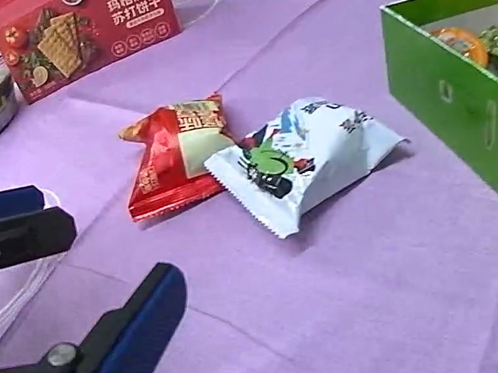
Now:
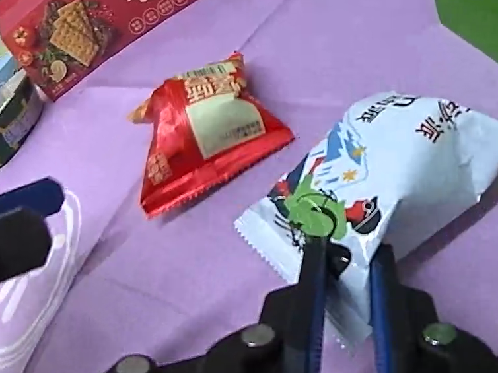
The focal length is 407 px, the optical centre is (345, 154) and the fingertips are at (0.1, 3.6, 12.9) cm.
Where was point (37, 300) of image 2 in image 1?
[12, 284]
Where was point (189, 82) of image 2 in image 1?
[181, 114]
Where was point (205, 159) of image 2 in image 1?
[188, 179]
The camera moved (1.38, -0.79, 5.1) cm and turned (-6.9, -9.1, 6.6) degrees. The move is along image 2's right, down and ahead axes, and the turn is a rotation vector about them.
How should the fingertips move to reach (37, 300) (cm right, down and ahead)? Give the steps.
Match in image 1: (12, 284)
Lens distortion: significant, but it mostly cancels in the depth
With the camera's turn undone = (12, 284) rotated by (6.9, 9.1, -6.6) degrees = (128, 250)
Shift in x = 128 - 37 = 91 px
Pixels from centre = 128 - 345 = -217 px
Depth = (focal length * move right - pixels from centre * move ahead) / shift = (407 * 1.38 - (-217) * 5.1) / 91 = (561.66 - (-1106.7)) / 91 = 1668.36 / 91 = 18.3 cm
Right of the camera ≈ -18.9 cm
Down from the camera ≈ 9.0 cm
Offset = (right, down, depth) - fingertips = (-18.9, 9.0, 18.3) - (0.1, 3.6, 12.9) = (-19.0, 5.4, 5.4) cm
Between the fingers? no
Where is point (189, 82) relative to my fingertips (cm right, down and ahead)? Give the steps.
Match in image 1: (181, 114)
Lens distortion: significant, but it mostly cancels in the depth
With the camera's turn undone = (181, 114) rotated by (6.9, 9.1, -6.6) degrees = (244, 82)
Shift in x = 244 - 189 = 55 px
Pixels from centre = 244 - 345 = -101 px
Depth = (focal length * move right - pixels from centre * move ahead) / shift = (407 * 1.38 - (-101) * 5.1) / 55 = (561.66 - (-515.1)) / 55 = 1076.76 / 55 = 19.6 cm
Right of the camera ≈ -8.0 cm
Down from the camera ≈ -3.7 cm
Offset = (right, down, depth) - fingertips = (-8.0, -3.7, 19.6) - (0.1, 3.6, 12.9) = (-8.1, -7.3, 6.7) cm
Between the fingers? no
